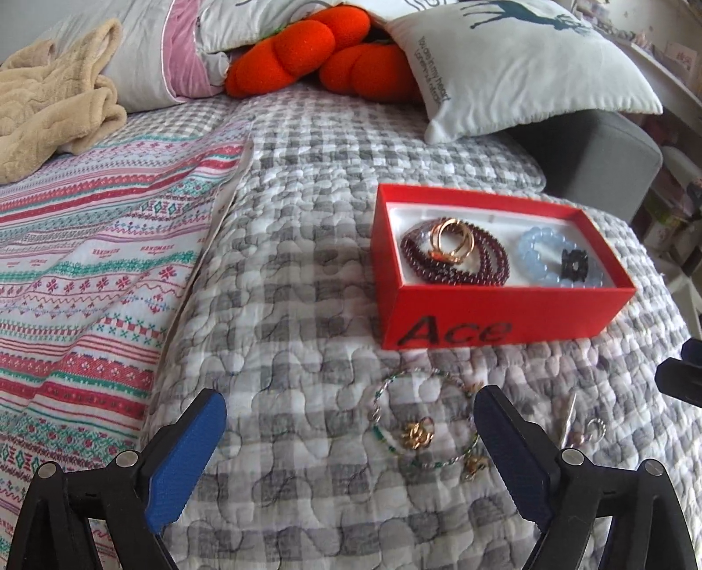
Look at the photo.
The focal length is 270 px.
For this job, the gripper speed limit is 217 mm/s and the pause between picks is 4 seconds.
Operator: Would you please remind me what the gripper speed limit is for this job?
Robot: The gripper speed limit is 217 mm/s.
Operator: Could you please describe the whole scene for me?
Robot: A grey and white checked quilt is spread out with an open box of beaded bracelets and other jewellery on it, and a few more pieces of jewellery lie in front of the box. A patterned cloth and a beige fluffy item are on the left, while cushions and an orange plush item are at the back. Dark gripper fingers with blue pads reach in from the bottom edge.
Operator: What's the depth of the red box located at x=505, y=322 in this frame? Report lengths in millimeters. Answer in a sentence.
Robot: The camera depth at the red box located at x=505, y=322 is 178 mm.
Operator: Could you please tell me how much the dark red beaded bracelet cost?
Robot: I'm sorry, but I can't tell its price from the photo.
